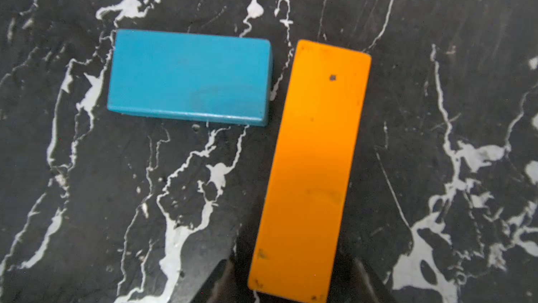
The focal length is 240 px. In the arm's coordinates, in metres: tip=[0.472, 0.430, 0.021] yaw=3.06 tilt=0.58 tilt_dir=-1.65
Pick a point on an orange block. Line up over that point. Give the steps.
Orange block: at (295, 248)
Where the gripper would land: (295, 271)
Offset right in the image ≈ 0.000 m
Offset up in the image ≈ 0.012 m
Image right, in the arm's axes = (cos(yaw), sin(yaw)) = (cos(3.06), sin(3.06)) = (-0.997, 0.082)
Image up, in the arm's axes = (-sin(yaw), cos(yaw)) = (-0.082, -0.997)
Move = offset right × image right + offset up × image up = 0.000 × (-0.997, 0.082) + 0.012 × (-0.082, -0.997) = (-0.001, -0.012) m
New position = tip + move = (0.472, 0.430) + (-0.001, -0.012) = (0.471, 0.418) m
Length of the move = √((-0.001)² + (-0.012)²) = 0.012 m
Lined up before the move (within 0.02 m)? 0.012 < 0.02, so yes
